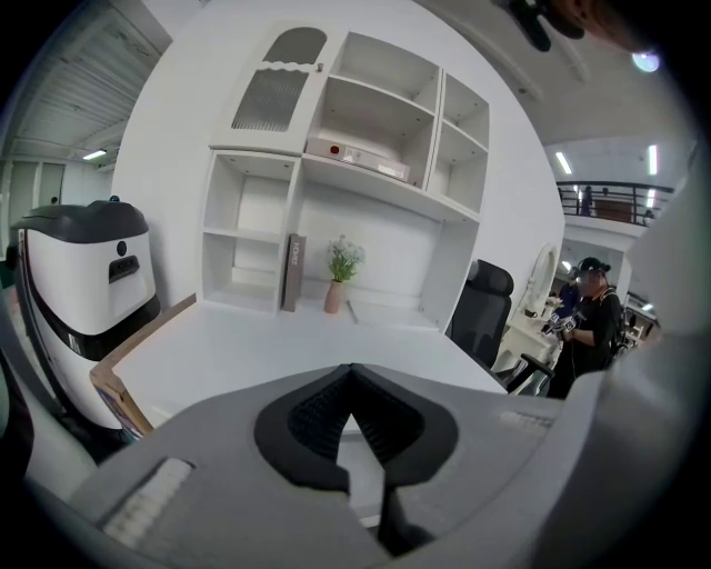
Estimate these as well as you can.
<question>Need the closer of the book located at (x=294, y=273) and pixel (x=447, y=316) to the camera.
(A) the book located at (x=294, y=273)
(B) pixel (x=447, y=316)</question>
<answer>A</answer>
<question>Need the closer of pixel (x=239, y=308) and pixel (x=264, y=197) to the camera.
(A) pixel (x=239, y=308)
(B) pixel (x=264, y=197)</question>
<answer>A</answer>
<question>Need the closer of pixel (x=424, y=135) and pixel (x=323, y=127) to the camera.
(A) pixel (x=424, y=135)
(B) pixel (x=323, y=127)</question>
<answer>A</answer>
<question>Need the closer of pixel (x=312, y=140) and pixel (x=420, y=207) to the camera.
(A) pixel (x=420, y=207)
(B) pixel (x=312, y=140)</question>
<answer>B</answer>
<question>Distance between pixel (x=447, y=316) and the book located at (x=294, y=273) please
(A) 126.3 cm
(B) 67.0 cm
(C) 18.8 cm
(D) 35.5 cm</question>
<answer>B</answer>
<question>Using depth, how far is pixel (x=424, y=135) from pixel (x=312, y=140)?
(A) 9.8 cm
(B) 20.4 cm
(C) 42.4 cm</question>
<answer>C</answer>
